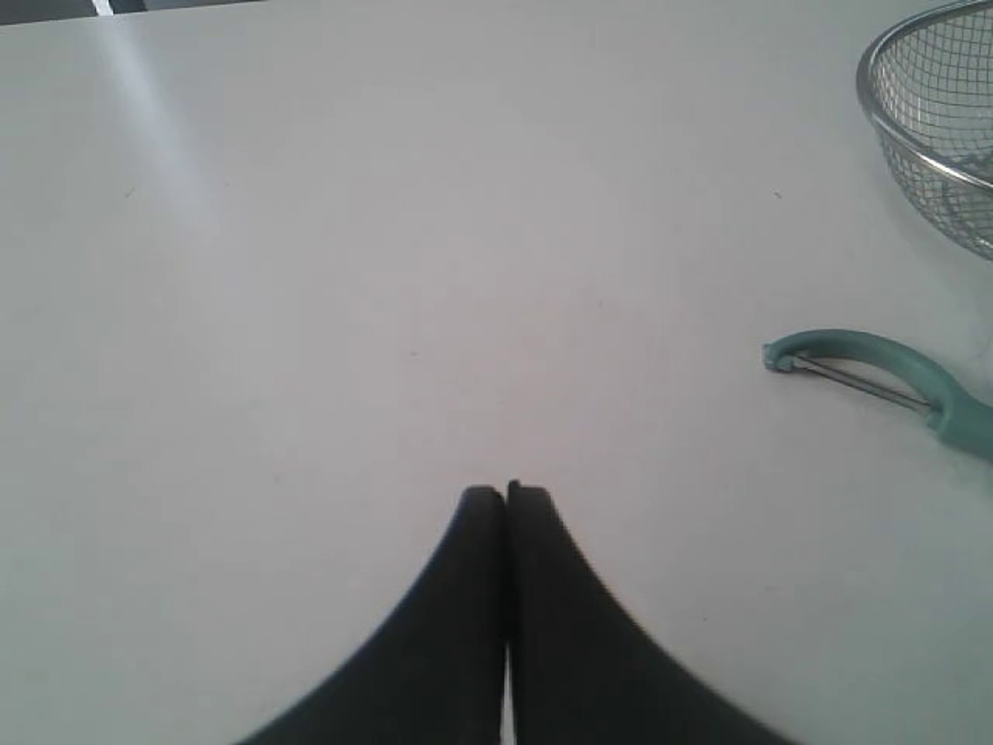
[INFO] left or right from the fingertips to the peeler: Right
[INFO] fingertips to the basket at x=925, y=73 along approach axis: 31.5cm
[INFO] in-hand camera vertical offset from the gripper axis to the basket: Up: 6.0cm
[INFO] fingertip plane to the peeler: 15.2cm
